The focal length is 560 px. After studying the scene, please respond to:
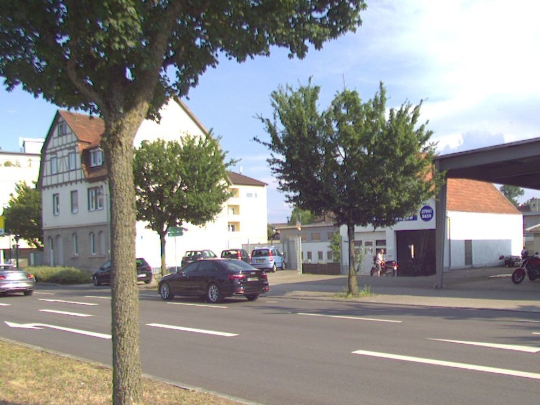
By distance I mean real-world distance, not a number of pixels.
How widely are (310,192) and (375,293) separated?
169 inches

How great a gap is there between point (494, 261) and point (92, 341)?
30.4m

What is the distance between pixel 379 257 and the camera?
32.0 meters

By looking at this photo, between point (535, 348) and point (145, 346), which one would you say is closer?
point (535, 348)

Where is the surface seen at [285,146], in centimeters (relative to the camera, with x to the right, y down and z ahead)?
(63, -205, 2148)

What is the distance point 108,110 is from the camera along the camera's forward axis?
14.7 ft

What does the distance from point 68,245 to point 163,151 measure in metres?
18.8

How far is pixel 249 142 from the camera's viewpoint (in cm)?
1998

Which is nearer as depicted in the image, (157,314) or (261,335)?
(261,335)

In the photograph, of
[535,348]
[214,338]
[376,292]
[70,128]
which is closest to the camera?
[535,348]

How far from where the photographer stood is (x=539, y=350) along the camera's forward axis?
7.84m

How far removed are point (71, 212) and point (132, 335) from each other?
3284 centimetres

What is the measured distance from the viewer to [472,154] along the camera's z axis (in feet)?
63.5

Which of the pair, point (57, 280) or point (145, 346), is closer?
point (145, 346)

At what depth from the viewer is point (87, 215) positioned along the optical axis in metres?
39.9

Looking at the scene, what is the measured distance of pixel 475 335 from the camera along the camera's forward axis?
31.5 feet

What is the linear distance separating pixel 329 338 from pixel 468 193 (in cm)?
2914

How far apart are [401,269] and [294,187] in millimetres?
18639

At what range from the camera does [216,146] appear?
88.5 ft

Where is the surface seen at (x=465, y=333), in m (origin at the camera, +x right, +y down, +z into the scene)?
(3.67, 2.37, 9.94)

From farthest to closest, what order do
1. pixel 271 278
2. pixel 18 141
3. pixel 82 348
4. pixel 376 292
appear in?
1. pixel 18 141
2. pixel 376 292
3. pixel 271 278
4. pixel 82 348

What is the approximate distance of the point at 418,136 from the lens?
60.6 feet

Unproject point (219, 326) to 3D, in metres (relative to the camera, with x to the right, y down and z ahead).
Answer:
(-1.08, 2.62, 12.11)
